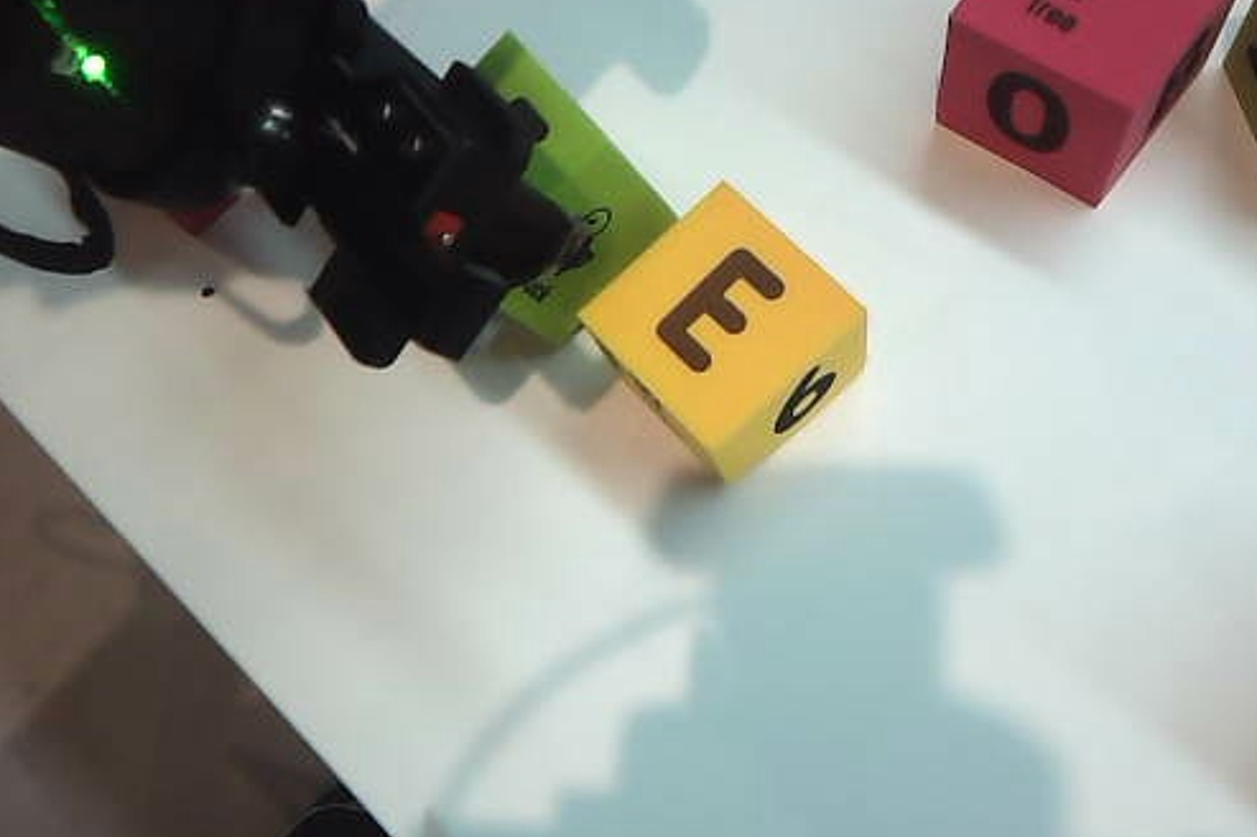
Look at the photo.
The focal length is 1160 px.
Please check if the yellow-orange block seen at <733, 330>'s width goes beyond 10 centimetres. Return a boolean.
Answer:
False
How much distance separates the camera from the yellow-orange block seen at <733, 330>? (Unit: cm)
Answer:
Roughly 27.8 centimetres
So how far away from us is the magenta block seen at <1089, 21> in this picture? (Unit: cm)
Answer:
Roughly 27.5 centimetres
